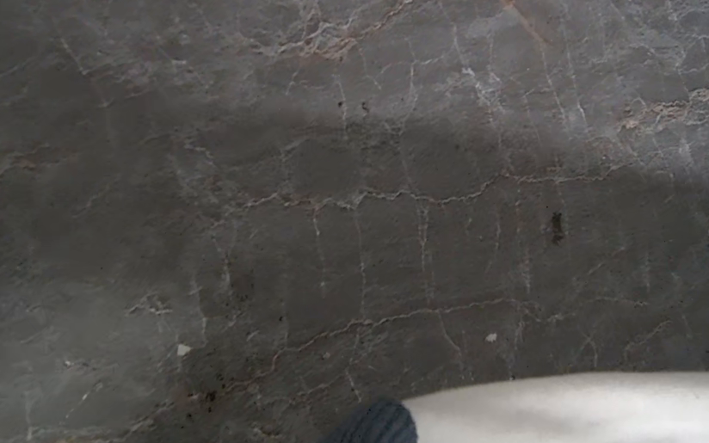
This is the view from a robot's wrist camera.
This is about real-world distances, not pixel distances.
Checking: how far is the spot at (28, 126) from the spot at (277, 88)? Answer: About 5.8 centimeters.
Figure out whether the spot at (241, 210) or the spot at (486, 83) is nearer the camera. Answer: The spot at (241, 210).
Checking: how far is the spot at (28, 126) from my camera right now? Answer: About 13.2 centimeters.
